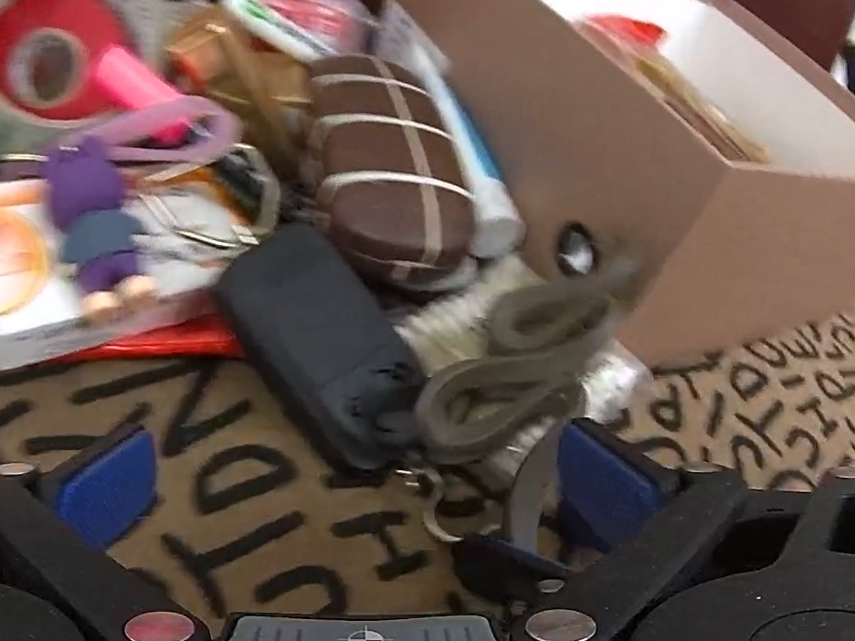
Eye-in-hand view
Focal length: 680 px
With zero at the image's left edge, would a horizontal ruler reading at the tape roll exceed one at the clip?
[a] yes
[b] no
b
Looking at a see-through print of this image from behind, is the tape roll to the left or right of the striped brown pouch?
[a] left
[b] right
b
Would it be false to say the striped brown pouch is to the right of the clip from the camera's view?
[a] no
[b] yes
b
